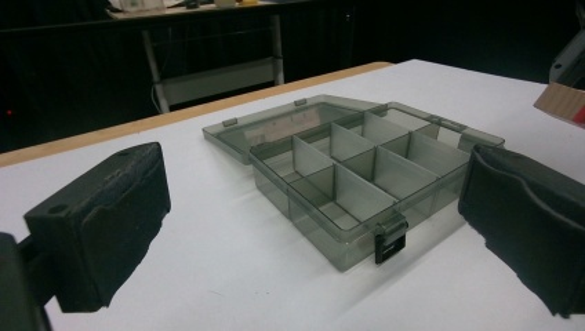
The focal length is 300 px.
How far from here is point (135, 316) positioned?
0.599ft

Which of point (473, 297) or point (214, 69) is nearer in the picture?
point (473, 297)

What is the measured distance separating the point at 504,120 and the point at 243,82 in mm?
1486

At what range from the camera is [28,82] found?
1.092 meters

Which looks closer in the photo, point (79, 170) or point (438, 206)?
point (438, 206)

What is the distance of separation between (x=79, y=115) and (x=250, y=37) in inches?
36.52

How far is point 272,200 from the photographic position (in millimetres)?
270

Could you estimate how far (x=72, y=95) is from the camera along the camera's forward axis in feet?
4.396

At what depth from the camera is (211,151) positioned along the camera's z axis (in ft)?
1.190

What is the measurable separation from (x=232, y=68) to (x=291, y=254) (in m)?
1.589

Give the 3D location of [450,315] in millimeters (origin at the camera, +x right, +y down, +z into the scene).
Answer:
(94, 89, 177)

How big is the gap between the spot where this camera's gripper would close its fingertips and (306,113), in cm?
33.3

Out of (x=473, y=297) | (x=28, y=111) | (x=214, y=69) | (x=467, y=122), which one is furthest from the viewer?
(x=214, y=69)

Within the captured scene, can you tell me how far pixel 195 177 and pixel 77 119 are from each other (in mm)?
1408

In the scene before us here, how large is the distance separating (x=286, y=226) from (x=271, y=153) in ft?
0.249

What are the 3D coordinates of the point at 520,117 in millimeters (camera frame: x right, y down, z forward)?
(315, -66, 410)

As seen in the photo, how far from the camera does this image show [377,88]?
536 mm

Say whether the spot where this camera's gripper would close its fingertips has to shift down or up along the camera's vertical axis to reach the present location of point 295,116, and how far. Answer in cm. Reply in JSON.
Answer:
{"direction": "up", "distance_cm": 6.5}

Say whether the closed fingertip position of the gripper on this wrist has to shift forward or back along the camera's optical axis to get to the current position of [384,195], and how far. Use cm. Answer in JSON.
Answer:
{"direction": "forward", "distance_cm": 10.4}

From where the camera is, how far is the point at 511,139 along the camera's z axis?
14.06 inches

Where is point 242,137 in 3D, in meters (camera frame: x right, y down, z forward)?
(-0.062, -0.035, 0.369)

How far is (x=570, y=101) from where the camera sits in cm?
15.7

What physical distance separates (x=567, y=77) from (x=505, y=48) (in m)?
0.862

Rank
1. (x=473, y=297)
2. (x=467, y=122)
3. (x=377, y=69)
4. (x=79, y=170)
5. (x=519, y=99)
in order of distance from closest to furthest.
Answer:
1. (x=473, y=297)
2. (x=79, y=170)
3. (x=467, y=122)
4. (x=519, y=99)
5. (x=377, y=69)

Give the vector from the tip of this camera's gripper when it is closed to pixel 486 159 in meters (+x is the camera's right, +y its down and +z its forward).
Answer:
(0.039, 0.003, -0.040)

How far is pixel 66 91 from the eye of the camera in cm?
132.0

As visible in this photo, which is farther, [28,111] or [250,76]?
[250,76]
